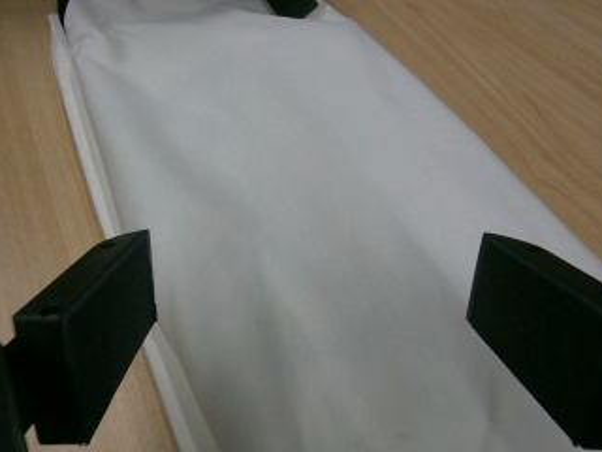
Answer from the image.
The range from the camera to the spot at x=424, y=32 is 11.4 inches.
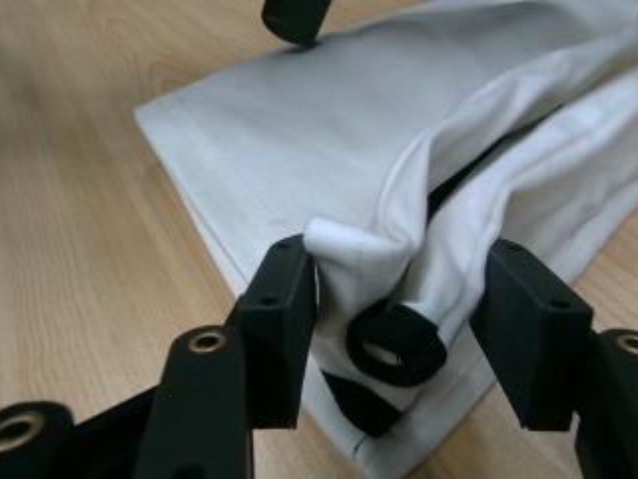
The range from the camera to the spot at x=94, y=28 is 13.4 inches.
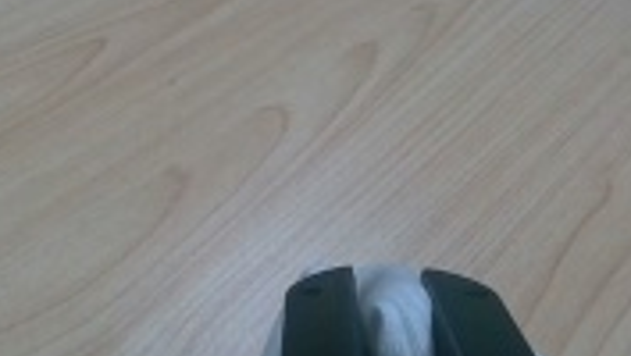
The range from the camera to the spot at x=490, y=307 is 3.7 inches.
